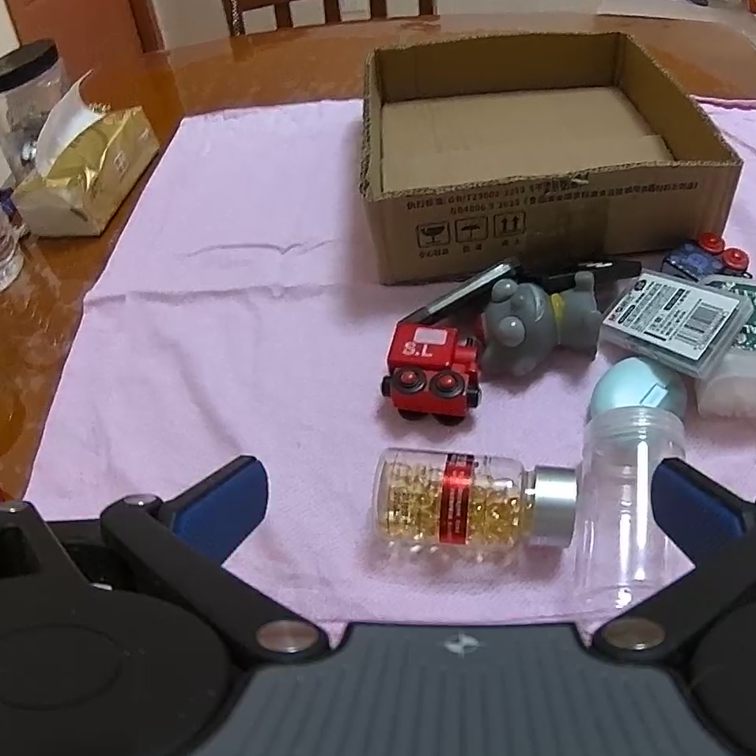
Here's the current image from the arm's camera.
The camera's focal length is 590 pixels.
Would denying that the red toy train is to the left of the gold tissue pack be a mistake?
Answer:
no
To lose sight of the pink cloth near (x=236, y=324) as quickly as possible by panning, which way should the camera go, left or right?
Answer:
right
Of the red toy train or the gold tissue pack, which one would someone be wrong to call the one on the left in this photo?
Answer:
the red toy train
